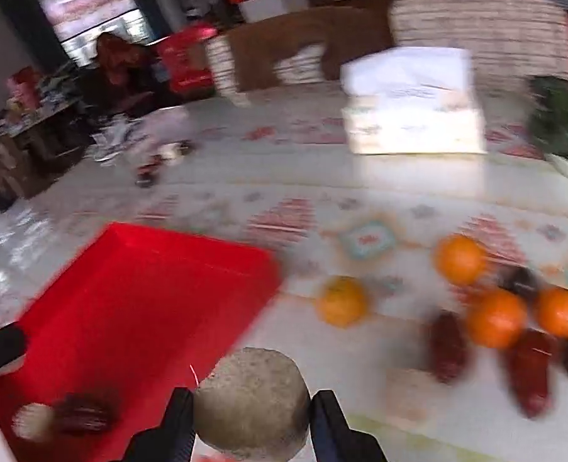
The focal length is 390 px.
I want to know how far the red tray near column 143, row 299 is from the camera. Give it in cm. 32.6 centimetres.
Give the depth of the point at column 128, row 344 relative to the camera. Give it in cm. 28.6 centimetres.
Tell me how much more distant the tissue box near column 413, row 117 is than the point at column 540, row 272. Give it in cm. 13.4 centimetres.
Check: the point at column 70, row 38 nearer than 200 centimetres to camera? Answer yes or no. No.
Is the point at column 438, row 340 further away from the camera than the point at column 357, row 231? Answer yes or no. No.
Depth of the point at column 239, row 315 from the viewer, in cm? 25.4 centimetres.
What's the distance from my viewpoint to the point at column 445, row 197, in cm? 32.2 centimetres.
